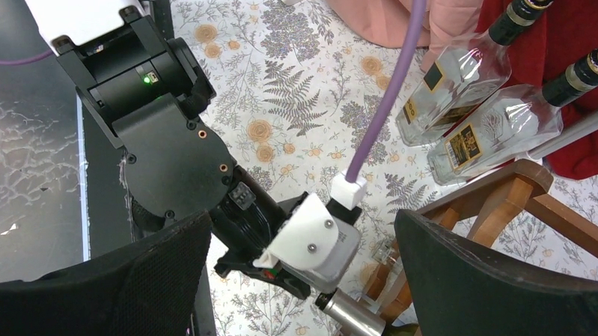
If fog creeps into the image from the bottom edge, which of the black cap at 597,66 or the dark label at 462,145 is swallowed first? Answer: the dark label
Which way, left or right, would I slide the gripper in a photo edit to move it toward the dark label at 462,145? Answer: right
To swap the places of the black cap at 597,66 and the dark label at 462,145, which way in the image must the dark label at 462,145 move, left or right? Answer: right
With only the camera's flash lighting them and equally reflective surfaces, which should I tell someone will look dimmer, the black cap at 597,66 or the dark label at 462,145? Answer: the dark label
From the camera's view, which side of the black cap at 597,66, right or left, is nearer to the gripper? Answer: left
